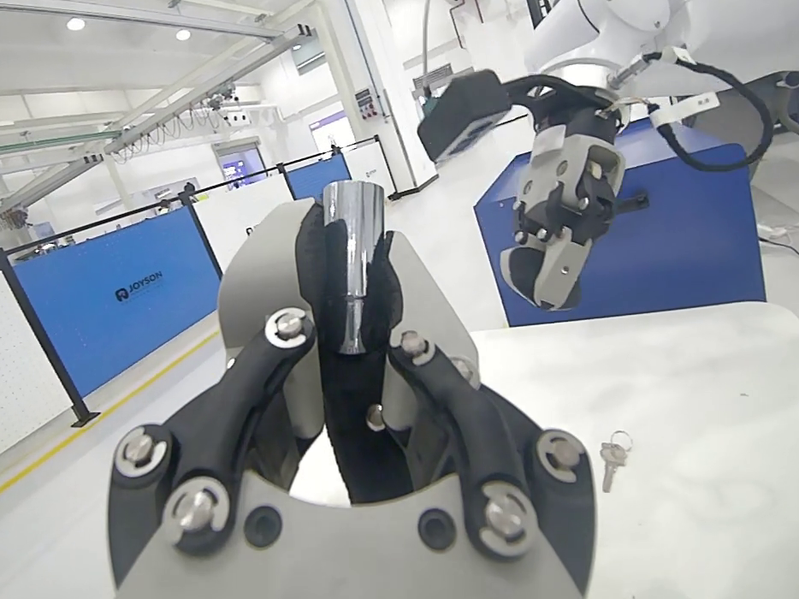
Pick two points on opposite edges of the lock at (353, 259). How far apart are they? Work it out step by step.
Actual size ≈ 5.0 cm
Edges: (353, 180), (353, 353)
Size in pixels = 353 - 180 = 173 px
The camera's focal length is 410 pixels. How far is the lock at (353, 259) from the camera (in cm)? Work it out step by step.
Depth = focal length * actual size / size in pixels = 410 * 5.0 / 173 = 11.8 cm
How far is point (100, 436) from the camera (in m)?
2.27
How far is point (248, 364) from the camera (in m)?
0.08
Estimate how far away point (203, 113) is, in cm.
672.7
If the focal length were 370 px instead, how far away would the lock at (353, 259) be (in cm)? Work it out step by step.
Depth = focal length * actual size / size in pixels = 370 * 5.0 / 173 = 10.7 cm
